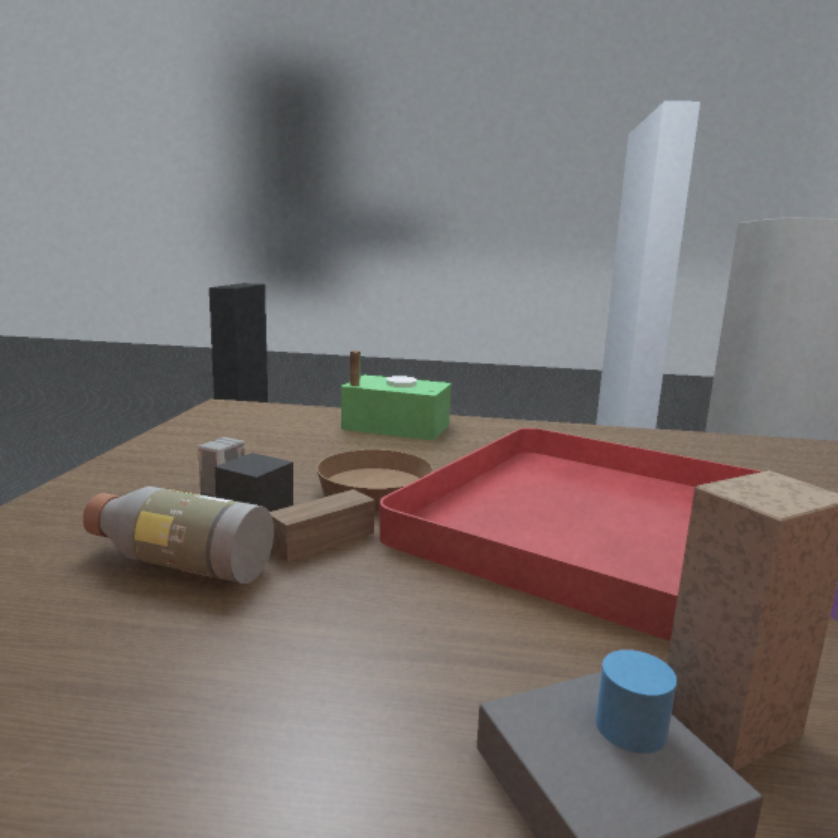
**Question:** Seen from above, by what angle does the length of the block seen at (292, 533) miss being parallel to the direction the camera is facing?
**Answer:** 47 deg

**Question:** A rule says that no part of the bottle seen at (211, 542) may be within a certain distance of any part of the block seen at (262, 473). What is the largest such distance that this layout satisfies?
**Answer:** 0.043 m

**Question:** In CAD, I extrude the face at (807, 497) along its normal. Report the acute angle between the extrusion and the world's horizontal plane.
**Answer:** 90 deg

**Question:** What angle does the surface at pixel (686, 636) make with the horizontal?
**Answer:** 90 deg

